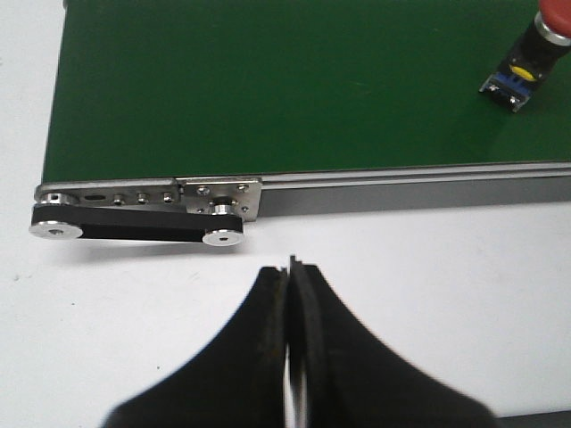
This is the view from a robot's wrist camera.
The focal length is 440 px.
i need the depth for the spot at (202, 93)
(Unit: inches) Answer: ~11.7 in
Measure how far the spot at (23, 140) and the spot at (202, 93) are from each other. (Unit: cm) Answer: ~15.7 cm
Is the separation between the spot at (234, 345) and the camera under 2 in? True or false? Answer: False
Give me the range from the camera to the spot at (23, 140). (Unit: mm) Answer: ~343 mm
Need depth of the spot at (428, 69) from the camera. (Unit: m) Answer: ~0.324 m
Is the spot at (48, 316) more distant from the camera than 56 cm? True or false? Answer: False
